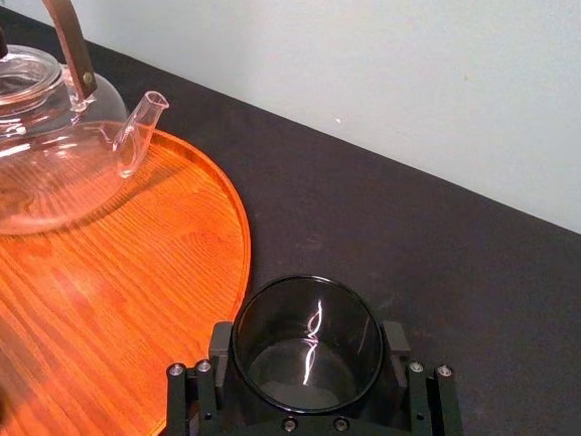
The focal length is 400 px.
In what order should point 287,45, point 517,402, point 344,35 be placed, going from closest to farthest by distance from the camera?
point 517,402
point 344,35
point 287,45

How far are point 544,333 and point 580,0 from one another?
0.208 metres

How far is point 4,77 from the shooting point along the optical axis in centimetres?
24.9

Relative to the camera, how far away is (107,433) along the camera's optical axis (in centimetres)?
18.8

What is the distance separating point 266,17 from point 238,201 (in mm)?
201

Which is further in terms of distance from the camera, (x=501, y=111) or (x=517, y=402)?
(x=501, y=111)

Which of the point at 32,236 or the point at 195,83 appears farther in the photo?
the point at 195,83

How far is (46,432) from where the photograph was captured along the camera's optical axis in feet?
0.616

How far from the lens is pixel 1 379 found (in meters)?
0.205

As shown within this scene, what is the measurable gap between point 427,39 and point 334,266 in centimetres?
19.1

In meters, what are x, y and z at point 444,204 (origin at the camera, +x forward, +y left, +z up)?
(0.327, -0.128, 0.011)

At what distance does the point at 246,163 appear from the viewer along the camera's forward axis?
1.182 ft

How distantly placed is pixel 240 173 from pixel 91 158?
12.1cm

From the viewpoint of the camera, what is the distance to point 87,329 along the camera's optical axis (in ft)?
0.748

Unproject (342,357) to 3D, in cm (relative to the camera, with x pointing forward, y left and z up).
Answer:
(19.6, -2.6, -6.9)

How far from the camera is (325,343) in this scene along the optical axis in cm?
20.2

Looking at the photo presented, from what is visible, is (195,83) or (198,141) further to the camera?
(195,83)

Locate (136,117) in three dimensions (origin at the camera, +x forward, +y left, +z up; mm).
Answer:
(269, 105, 69)

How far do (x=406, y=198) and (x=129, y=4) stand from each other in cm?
41.5

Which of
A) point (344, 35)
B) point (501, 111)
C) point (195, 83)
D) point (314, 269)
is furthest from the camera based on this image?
point (195, 83)

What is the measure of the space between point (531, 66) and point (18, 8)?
74.6 centimetres

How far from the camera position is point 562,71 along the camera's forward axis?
10.49 inches

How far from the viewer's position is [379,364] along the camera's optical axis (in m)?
0.164
